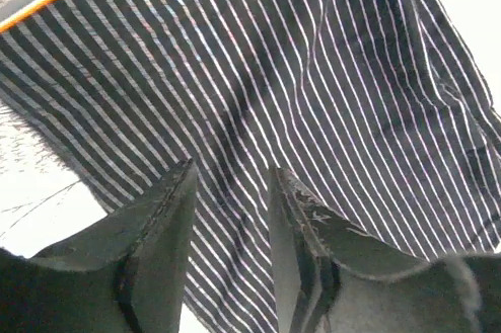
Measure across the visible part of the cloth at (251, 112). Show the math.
True span ~ 16.9 cm
Edges: (94, 193), (446, 14)
Span in pixels = sqrt((446 - 94)**2 + (193 - 14)**2) = 395 px
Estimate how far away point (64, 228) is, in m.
0.19
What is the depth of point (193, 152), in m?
0.18
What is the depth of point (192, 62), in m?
0.17
